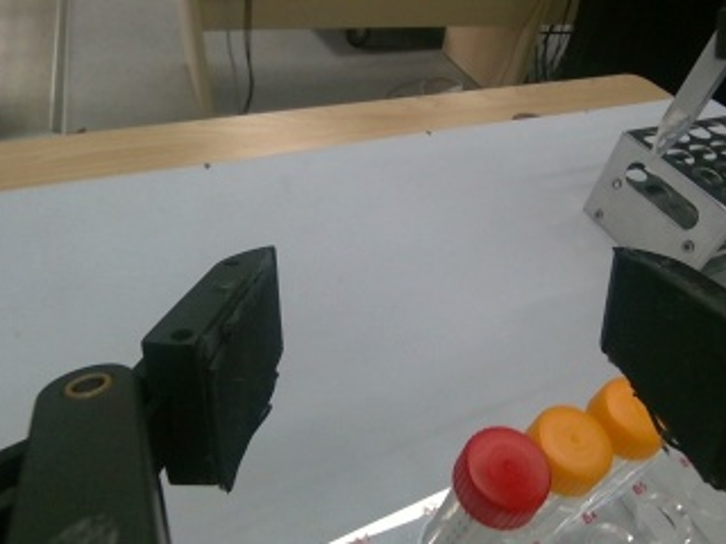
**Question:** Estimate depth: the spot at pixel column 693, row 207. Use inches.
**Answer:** Around 12.7in.

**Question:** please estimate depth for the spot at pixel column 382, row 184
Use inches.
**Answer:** Around 15.5in.

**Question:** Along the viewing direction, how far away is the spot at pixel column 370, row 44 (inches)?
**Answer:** Around 92.1in.

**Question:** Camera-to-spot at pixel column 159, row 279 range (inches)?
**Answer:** Around 12.0in.

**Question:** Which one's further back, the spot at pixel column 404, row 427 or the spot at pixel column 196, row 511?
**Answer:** The spot at pixel column 404, row 427.

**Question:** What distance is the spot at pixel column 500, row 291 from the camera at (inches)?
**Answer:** Around 12.8in.

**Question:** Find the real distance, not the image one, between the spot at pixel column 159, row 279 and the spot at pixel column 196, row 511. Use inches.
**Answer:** Around 5.6in.

